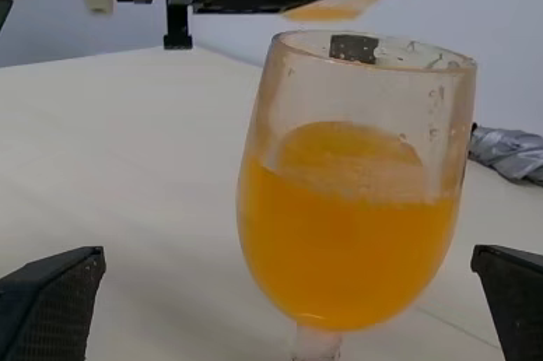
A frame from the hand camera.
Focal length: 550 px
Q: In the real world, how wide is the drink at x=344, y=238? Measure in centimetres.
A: around 6.6 cm
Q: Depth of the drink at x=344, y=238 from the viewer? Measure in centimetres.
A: around 15.4 cm
